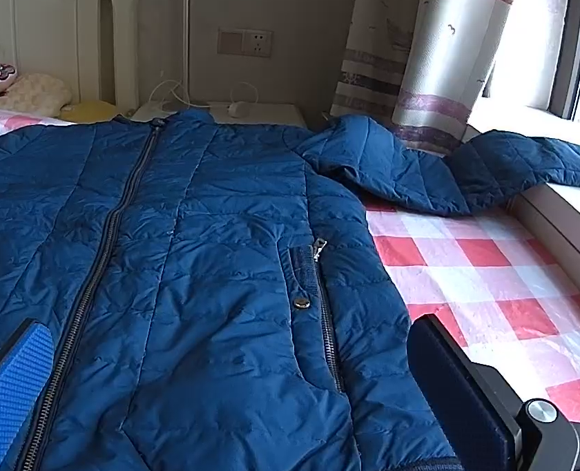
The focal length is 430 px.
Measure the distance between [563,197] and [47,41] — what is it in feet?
4.600

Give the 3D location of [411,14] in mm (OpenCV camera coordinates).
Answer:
(324, -547, 943)

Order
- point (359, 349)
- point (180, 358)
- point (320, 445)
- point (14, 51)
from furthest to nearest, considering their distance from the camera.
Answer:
1. point (14, 51)
2. point (359, 349)
3. point (180, 358)
4. point (320, 445)

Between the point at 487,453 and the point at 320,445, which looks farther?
the point at 320,445

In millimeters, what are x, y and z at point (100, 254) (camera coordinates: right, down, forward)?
(-162, 18, 340)

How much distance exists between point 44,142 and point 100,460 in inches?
19.89

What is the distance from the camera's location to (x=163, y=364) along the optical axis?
0.254 m

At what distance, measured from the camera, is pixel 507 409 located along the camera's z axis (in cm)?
7.2

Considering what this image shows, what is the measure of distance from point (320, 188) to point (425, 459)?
12.93 inches

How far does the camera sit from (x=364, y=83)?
3.331 feet

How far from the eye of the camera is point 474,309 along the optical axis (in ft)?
1.186

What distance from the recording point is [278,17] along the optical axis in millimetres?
1199

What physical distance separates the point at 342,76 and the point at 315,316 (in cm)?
84.7

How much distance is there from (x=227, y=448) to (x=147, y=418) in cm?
4.8

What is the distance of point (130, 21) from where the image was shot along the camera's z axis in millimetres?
1097

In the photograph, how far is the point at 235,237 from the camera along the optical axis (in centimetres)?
38.4

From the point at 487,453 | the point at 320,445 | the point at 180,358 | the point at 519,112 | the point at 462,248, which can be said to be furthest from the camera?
the point at 519,112

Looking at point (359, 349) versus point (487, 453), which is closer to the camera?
point (487, 453)

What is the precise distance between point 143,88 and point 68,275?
112.3cm

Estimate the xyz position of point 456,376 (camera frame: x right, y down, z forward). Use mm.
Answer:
(37, 31, 86)

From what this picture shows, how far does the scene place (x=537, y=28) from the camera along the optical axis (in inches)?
30.86

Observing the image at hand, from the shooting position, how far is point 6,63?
1.099 meters

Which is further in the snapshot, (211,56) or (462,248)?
(211,56)
